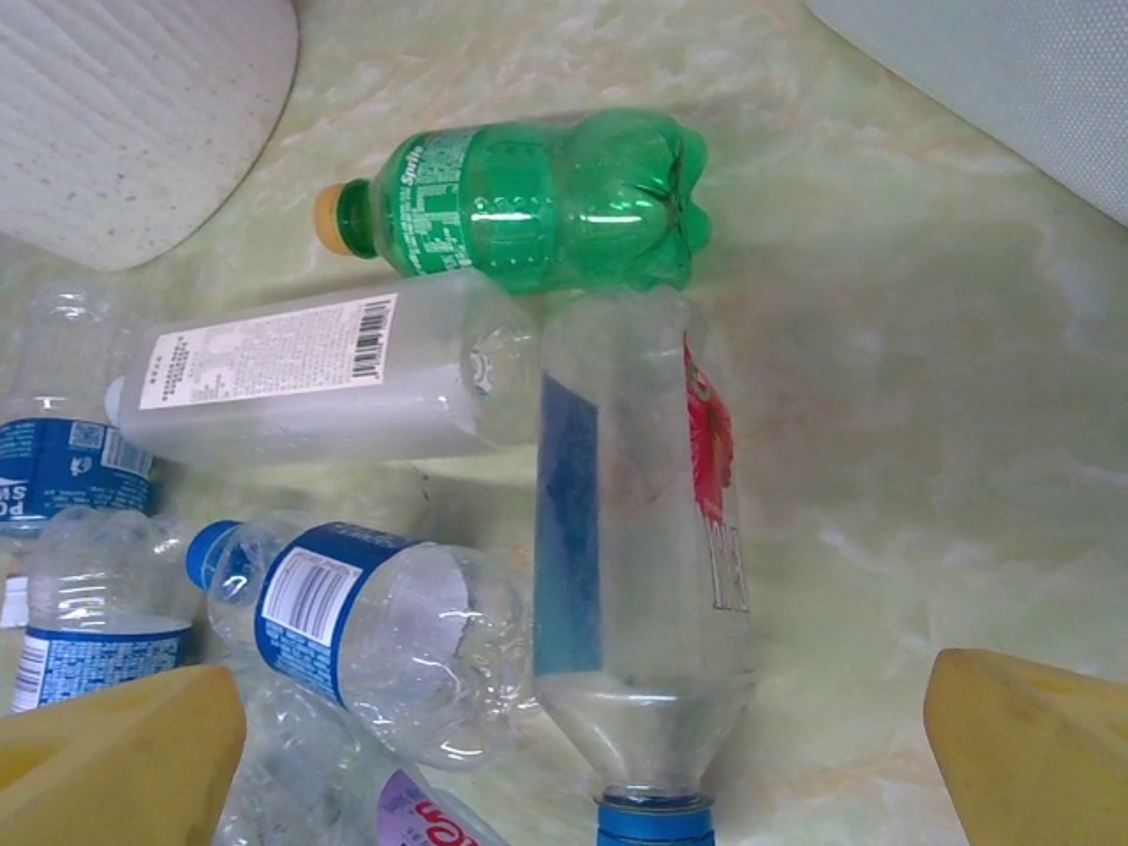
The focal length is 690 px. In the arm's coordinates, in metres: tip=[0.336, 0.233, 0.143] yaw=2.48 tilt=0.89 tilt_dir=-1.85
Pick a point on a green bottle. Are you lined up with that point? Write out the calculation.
Green bottle: at (550, 207)
Spot straight below the gripper: (735, 688)
Error right in the picture ≈ -0.038 m
Error up in the picture ≈ 0.144 m
Picture right, in the arm's axes = (cos(yaw), sin(yaw)) = (cos(2.48), sin(2.48)) = (-0.789, 0.614)
Picture up, in the arm's axes = (-sin(yaw), cos(yaw)) = (-0.614, -0.789)
Move = error right · picture right + error up · picture up = -0.038 · (-0.789, 0.614) + 0.144 · (-0.614, -0.789) = (-0.058, -0.137) m
New position = tip + move = (0.336, 0.233) + (-0.058, -0.137) = (0.278, 0.096) m
Distance to move = √((-0.058)² + (-0.137)²) = 0.149 m
Lined up (within 0.02 m)? 0.149 ≥ 0.02, so no
